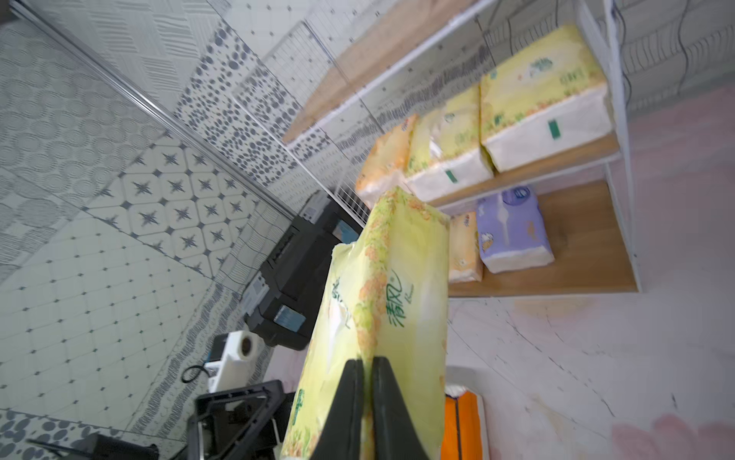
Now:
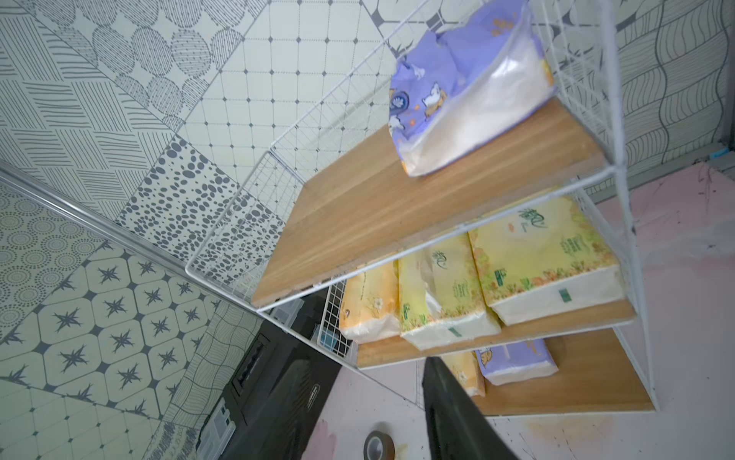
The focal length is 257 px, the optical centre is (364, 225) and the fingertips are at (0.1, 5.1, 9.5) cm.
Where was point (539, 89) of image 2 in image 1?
out of view
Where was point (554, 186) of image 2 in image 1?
out of view
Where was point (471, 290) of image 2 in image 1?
[470, 136]
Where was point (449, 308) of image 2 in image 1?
[449, 152]
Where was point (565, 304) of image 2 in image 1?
[554, 143]
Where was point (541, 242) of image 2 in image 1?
[543, 81]
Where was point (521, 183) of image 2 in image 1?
out of view
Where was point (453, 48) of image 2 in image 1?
out of view
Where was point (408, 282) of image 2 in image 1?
[418, 142]
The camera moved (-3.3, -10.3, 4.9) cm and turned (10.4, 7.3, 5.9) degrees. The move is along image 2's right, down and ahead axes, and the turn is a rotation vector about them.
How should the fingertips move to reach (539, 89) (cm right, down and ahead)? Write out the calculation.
In image 1: out of view, so can't triangulate
Depth ≈ 14.4 cm
Right of the camera ≈ 9.9 cm
Down from the camera ≈ -7.0 cm
From the fingertips = (right, down, depth) − fingertips = (9.9, -7.0, 14.4) − (0.1, 5.1, 9.5) = (9.8, -12.1, 4.9) cm
Would closing now pinch that exact spot? no
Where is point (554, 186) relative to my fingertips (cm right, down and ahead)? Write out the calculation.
In image 1: out of view, so can't triangulate
Depth ≈ 13.0 cm
Right of the camera ≈ 9.6 cm
Down from the camera ≈ -1.8 cm
From the fingertips = (right, down, depth) − fingertips = (9.6, -1.8, 13.0) − (0.1, 5.1, 9.5) = (9.5, -6.9, 3.5) cm
Would closing now pinch that exact spot? no
